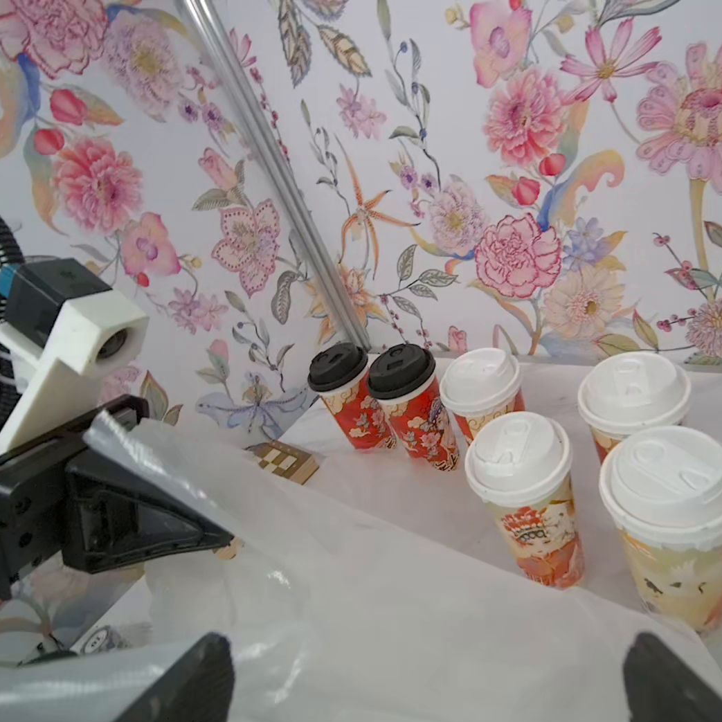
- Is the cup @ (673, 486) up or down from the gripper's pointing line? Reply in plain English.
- For pointing at the cup @ (673, 486), the required vertical shift in the tool frame is down.
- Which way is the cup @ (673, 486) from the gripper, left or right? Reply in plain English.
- The cup @ (673, 486) lies to the gripper's right.
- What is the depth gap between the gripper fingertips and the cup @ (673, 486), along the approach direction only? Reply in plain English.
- The fingertips would draw level with the cup @ (673, 486) after a forward move of 18.1 cm.
